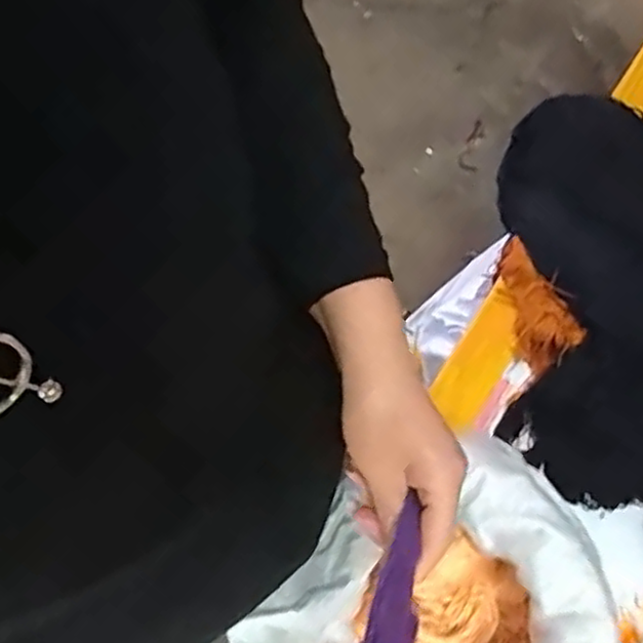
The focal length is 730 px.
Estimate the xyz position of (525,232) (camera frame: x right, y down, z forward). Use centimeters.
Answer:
(24.8, -10.5, 88.4)

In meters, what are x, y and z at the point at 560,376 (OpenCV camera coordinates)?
(0.274, 0.063, 0.809)

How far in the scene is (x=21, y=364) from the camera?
0.227 metres

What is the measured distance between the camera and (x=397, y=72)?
6.085 ft

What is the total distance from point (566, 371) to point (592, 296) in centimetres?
8.8

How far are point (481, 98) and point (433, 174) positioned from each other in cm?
21.4

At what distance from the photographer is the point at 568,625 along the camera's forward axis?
17.00 inches

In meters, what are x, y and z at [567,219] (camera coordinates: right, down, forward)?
(0.287, -0.116, 0.845)

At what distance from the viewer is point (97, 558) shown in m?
0.388

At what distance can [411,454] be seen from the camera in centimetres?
39.2

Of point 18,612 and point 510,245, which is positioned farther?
point 510,245

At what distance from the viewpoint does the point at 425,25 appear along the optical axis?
1.886m

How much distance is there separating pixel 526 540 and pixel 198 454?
0.233 meters

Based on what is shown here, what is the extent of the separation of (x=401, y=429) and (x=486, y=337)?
0.501 metres

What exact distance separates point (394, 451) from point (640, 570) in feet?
1.595

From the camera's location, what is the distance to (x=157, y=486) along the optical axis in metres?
0.397

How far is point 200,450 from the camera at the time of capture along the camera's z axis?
40.9 cm

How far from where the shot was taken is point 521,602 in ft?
1.873

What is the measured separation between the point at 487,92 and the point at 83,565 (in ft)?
5.180
